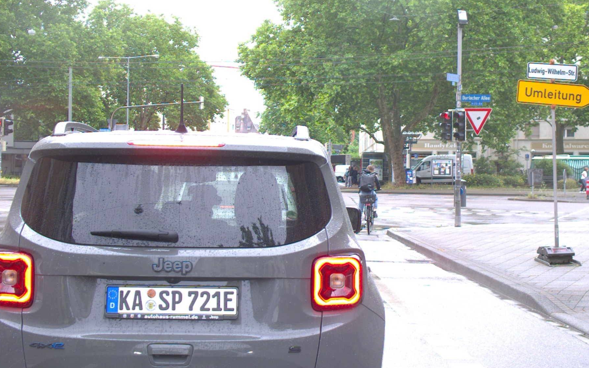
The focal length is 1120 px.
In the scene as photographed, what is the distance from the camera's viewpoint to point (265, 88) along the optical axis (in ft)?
245

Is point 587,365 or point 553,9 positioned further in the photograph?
point 553,9

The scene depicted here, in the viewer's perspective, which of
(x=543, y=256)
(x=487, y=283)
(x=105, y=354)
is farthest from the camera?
(x=543, y=256)

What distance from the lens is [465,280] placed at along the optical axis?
16.1 m

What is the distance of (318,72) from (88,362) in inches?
2661

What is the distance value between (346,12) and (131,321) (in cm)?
6873

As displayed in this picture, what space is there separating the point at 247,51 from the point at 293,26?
187 inches

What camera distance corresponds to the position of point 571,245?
2018 cm

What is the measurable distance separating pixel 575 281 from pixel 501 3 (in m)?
57.7

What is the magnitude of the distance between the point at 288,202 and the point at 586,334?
284 inches

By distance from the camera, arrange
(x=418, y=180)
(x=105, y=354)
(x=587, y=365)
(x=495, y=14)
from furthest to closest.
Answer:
(x=418, y=180) → (x=495, y=14) → (x=587, y=365) → (x=105, y=354)

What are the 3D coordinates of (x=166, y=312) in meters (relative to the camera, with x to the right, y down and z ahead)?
(-0.50, 0.49, 4.37)

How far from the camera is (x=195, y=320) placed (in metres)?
4.44

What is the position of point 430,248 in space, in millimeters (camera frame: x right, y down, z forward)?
(2568, 1212, 21261)

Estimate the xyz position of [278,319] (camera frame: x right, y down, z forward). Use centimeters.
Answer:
(-6, 52, 439)

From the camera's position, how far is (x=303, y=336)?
4.41 m

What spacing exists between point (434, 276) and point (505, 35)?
182ft

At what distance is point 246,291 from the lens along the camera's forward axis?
438cm

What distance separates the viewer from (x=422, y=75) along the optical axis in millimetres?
75637

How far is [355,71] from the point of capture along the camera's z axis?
70959mm

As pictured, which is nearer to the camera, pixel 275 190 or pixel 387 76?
pixel 275 190

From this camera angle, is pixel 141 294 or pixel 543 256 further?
pixel 543 256

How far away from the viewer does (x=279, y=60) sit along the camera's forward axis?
243 feet
